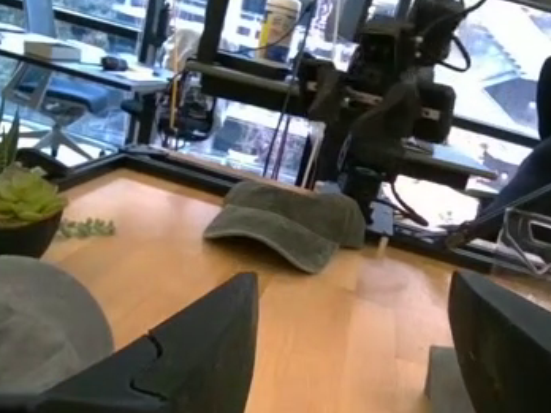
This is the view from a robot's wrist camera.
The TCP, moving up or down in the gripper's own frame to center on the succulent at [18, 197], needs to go 7.8 centimeters down.
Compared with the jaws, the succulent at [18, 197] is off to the left.
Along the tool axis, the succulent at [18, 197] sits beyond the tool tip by 30.0 centimeters.
